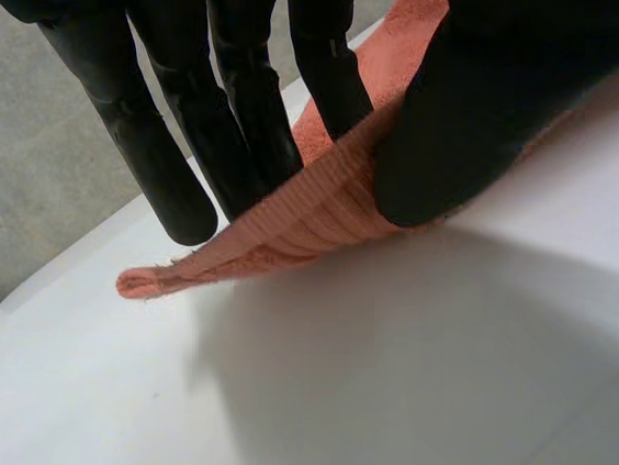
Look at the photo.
Looking through the camera, the point at [83, 136] is about 51.5 cm away.
From the lens, the point at [55, 143] is about 50.6 cm away.
Along the camera's viewing axis, the point at [42, 144] is 50.2 cm out.
From the point at [55, 143] to the point at [20, 264] it is 15.7 cm.
The camera sees the point at [20, 264] at a depth of 52.6 cm.
The z-distance from the camera to the point at [91, 247] is 46.1 cm.
